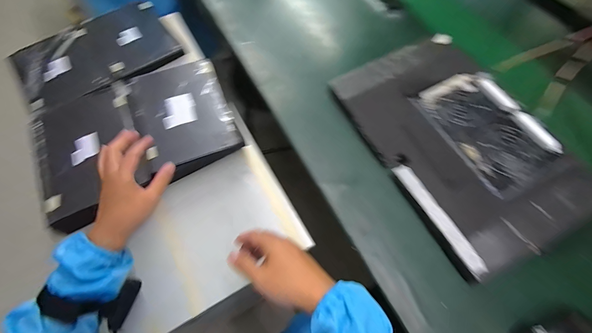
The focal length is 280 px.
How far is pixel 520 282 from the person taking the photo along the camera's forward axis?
0.386 m

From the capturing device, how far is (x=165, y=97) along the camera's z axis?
0.604 m

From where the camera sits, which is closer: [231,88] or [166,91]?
[166,91]

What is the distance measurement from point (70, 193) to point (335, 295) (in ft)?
1.692

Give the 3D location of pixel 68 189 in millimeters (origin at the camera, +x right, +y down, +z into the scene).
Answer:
(-423, 43, 524)

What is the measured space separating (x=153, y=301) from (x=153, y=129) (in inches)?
12.63

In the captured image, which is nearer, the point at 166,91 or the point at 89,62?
the point at 166,91

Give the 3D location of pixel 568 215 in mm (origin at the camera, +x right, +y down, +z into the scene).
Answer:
(391, 71, 405)

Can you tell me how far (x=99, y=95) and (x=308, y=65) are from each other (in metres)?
0.454

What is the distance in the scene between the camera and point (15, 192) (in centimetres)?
127.1

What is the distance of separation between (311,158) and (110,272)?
0.335 meters

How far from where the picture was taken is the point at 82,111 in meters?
0.587

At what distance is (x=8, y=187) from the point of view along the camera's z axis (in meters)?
1.259

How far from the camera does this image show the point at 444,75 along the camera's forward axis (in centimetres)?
51.3

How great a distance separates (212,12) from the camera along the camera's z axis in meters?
0.610

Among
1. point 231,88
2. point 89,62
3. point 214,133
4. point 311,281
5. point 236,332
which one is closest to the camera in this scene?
point 311,281

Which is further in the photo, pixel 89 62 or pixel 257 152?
pixel 89 62

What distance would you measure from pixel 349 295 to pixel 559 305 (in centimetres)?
29.0

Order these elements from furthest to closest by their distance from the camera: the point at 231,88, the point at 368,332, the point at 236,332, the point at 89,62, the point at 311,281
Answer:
the point at 231,88 → the point at 236,332 → the point at 89,62 → the point at 311,281 → the point at 368,332

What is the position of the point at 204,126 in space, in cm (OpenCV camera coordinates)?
(-18.4, -8.1, 56.7)

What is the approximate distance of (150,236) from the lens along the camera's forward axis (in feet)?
1.743

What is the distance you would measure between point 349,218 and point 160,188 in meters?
0.297

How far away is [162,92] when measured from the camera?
60.7 centimetres
